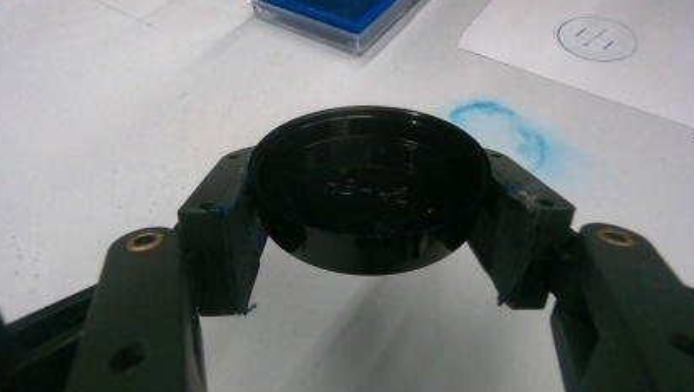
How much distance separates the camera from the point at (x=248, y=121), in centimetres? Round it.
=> 19 centimetres
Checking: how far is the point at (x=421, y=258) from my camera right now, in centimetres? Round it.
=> 8 centimetres
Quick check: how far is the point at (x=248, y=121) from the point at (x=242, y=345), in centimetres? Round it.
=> 11 centimetres
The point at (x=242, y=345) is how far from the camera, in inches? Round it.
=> 5 inches
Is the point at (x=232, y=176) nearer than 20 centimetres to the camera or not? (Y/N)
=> Y
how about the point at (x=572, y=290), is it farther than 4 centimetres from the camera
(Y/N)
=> Y
